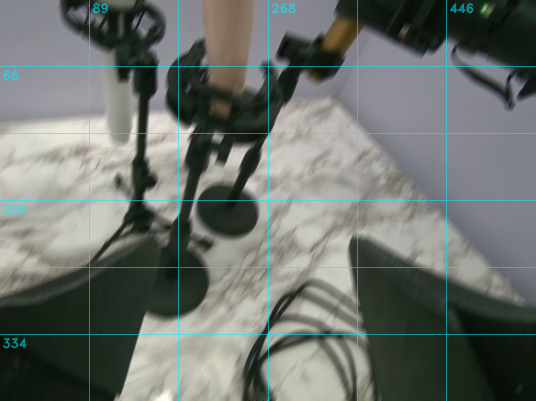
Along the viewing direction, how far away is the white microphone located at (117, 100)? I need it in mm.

381

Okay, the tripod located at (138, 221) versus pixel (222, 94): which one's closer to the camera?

pixel (222, 94)

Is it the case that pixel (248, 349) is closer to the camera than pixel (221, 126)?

No.

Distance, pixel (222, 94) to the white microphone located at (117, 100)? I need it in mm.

177

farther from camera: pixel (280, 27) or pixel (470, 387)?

pixel (280, 27)

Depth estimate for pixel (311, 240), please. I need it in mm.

606

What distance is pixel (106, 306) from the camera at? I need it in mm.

101

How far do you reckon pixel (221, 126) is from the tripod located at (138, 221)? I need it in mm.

235

